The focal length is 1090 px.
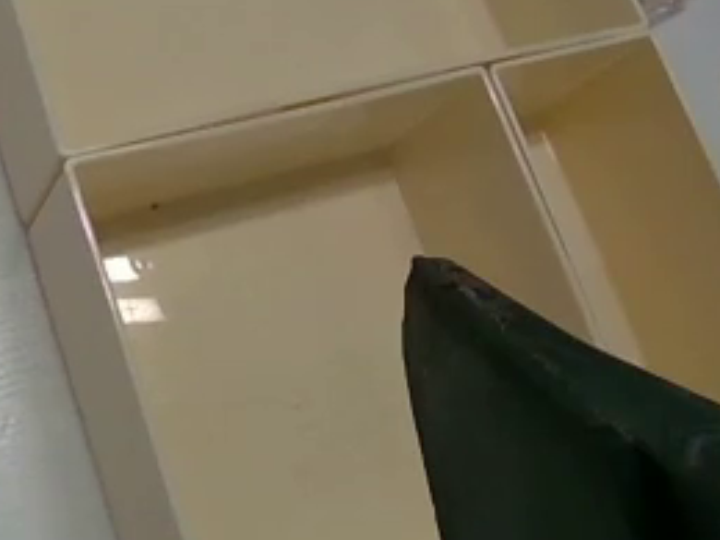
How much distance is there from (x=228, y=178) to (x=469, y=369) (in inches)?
10.47

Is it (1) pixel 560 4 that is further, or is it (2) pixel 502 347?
(1) pixel 560 4

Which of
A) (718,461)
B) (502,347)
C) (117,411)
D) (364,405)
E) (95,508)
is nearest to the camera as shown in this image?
(718,461)

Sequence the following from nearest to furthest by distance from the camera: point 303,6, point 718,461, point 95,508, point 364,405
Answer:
point 718,461 → point 95,508 → point 364,405 → point 303,6

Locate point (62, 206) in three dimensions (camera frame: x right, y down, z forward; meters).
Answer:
(-0.085, -0.018, 0.305)

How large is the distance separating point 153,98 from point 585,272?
0.603 ft

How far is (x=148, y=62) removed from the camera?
39.1 centimetres

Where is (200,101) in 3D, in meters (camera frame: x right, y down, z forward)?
(-0.058, -0.062, 0.396)

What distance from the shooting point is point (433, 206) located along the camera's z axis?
16.16 inches

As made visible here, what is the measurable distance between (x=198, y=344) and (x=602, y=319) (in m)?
0.17

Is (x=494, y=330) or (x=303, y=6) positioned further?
(x=303, y=6)

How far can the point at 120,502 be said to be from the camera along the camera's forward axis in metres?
0.34

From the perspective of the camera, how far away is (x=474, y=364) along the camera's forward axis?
123 millimetres

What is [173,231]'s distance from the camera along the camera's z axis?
37.8cm

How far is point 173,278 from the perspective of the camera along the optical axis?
0.37m

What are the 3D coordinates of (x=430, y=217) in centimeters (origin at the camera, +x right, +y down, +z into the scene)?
(2.5, -2.0, 41.4)

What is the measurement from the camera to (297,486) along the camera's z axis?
14.77 inches

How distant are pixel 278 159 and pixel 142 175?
6.4 cm

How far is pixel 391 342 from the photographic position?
40.5 cm

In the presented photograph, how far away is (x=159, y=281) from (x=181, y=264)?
1.0cm

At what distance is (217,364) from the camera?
0.37 m

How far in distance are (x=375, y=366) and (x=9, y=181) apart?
0.14 metres

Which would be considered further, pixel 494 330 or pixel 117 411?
pixel 117 411
